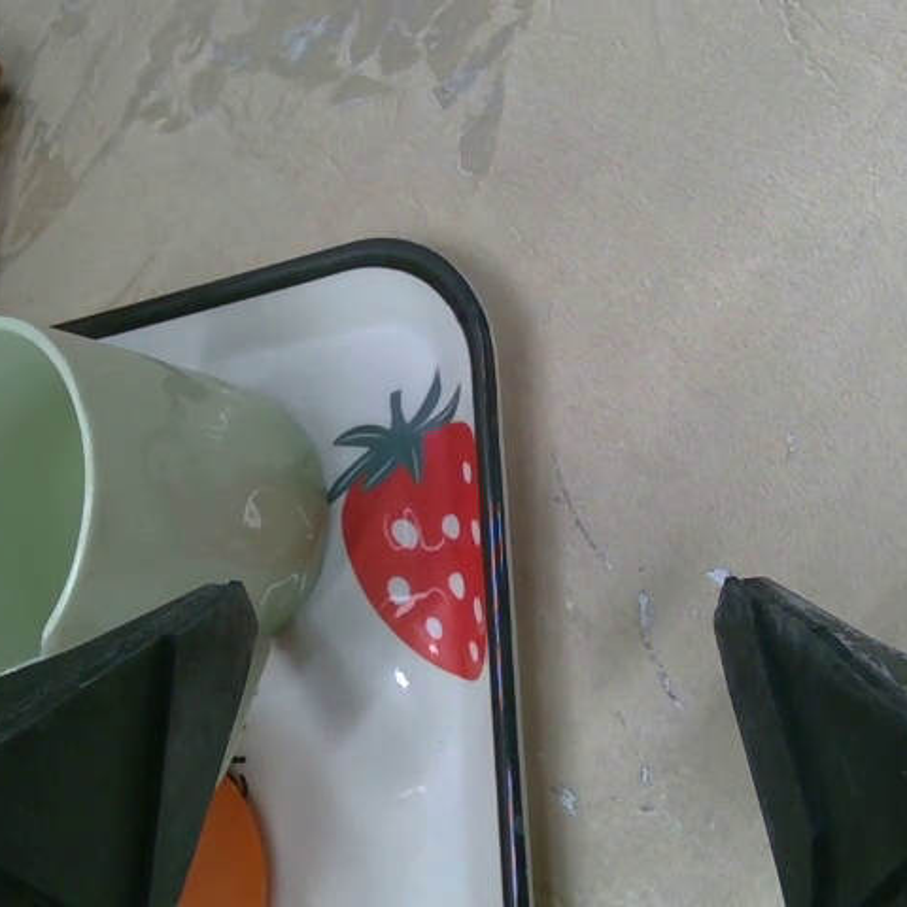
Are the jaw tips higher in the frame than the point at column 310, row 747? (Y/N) Y.
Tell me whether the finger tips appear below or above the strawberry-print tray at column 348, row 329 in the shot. In the shot, the finger tips are below the strawberry-print tray at column 348, row 329.
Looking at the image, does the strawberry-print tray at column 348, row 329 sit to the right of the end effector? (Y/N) N.
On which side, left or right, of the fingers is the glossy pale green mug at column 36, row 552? That's left.
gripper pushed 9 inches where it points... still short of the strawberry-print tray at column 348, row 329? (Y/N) N.
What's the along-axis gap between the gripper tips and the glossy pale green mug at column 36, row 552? Approx. 0.055 metres.
